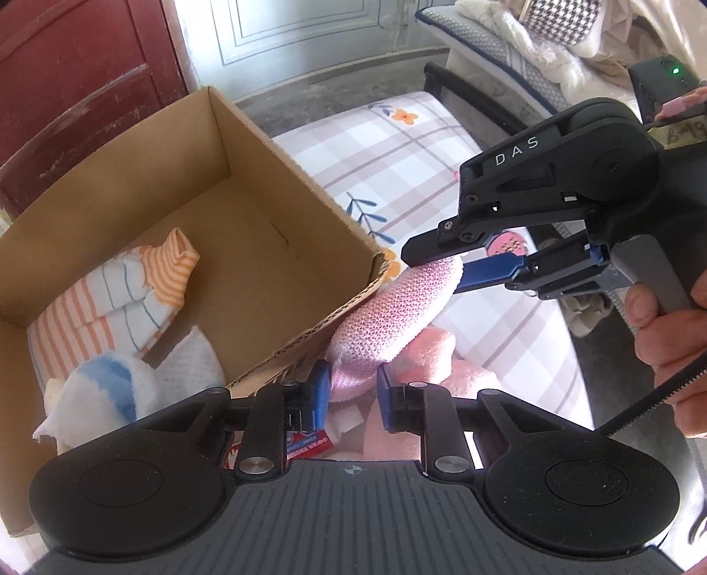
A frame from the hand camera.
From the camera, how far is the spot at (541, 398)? approx. 23.4 centimeters
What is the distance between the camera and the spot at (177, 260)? approx. 24.3 centimeters
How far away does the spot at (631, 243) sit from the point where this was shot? approx. 10.1 centimeters
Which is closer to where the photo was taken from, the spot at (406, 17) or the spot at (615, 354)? the spot at (615, 354)
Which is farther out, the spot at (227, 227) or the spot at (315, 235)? the spot at (227, 227)
